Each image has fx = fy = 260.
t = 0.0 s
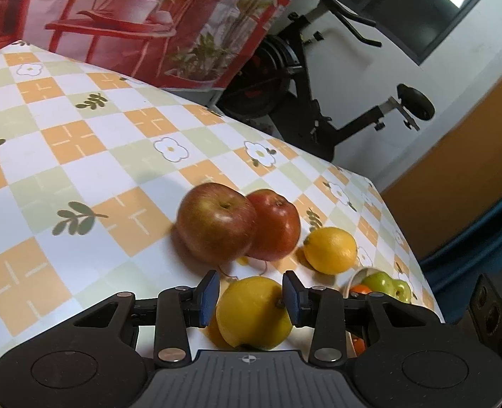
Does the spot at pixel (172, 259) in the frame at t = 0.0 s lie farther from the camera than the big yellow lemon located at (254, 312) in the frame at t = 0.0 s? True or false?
true

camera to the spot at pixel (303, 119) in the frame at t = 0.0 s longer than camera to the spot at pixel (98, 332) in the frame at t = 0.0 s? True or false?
true

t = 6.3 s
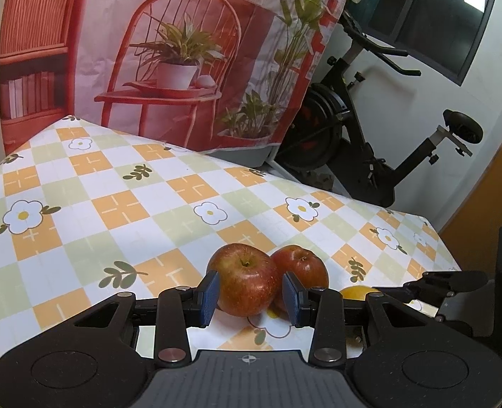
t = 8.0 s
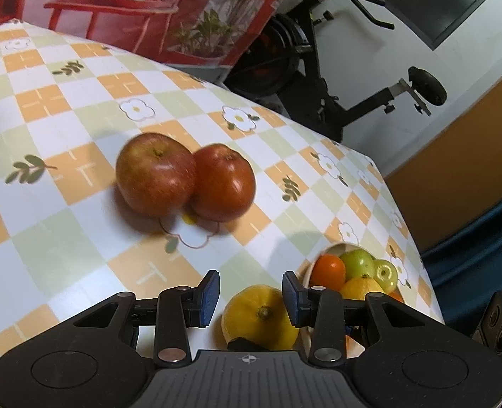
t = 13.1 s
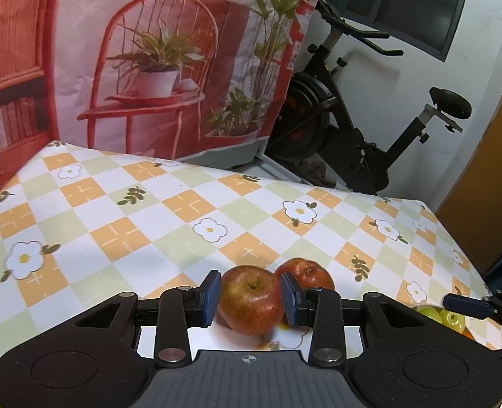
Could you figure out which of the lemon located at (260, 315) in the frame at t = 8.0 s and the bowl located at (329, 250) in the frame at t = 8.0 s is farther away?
the bowl

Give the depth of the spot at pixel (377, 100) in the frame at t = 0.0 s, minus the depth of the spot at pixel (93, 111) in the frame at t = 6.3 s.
65.3 cm

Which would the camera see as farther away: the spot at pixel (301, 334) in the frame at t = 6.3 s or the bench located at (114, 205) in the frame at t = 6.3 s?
the bench located at (114, 205) in the frame at t = 6.3 s

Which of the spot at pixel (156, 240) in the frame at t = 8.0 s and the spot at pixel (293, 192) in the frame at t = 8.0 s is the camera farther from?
the spot at pixel (293, 192) in the frame at t = 8.0 s

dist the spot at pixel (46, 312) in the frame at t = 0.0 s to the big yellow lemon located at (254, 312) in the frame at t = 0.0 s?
13.4 cm

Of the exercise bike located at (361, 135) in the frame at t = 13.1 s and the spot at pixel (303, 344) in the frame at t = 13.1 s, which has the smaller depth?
the spot at pixel (303, 344) in the frame at t = 13.1 s

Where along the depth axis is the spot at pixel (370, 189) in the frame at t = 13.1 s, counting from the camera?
120.8 cm

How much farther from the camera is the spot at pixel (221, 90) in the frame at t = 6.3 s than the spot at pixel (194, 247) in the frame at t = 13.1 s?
58.6 cm

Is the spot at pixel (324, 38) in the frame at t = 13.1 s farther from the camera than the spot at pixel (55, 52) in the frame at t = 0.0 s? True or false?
true

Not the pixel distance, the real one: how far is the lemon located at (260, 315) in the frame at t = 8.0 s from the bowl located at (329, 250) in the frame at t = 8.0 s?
15.4 cm

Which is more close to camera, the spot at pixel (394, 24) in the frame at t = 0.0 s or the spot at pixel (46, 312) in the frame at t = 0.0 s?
the spot at pixel (46, 312) in the frame at t = 0.0 s

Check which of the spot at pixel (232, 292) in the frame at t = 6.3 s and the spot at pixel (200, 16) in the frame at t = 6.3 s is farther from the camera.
the spot at pixel (200, 16) in the frame at t = 6.3 s

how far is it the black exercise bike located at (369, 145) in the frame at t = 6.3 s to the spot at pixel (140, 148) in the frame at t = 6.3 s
91.5 cm

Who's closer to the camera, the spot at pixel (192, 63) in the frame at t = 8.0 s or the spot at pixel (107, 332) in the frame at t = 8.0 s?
the spot at pixel (107, 332) in the frame at t = 8.0 s

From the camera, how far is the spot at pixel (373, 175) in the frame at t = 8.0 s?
57.0 cm

